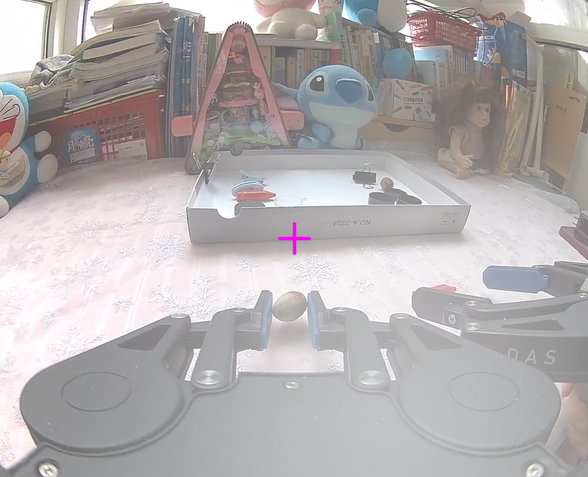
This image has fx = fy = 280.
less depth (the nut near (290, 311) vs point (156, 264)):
nut near (290, 311)
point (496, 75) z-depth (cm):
54.5
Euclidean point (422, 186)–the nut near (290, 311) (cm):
30.3
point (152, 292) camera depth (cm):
18.2
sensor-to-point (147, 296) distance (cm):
17.9
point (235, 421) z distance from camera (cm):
4.7
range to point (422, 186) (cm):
36.0
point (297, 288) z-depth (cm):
20.0
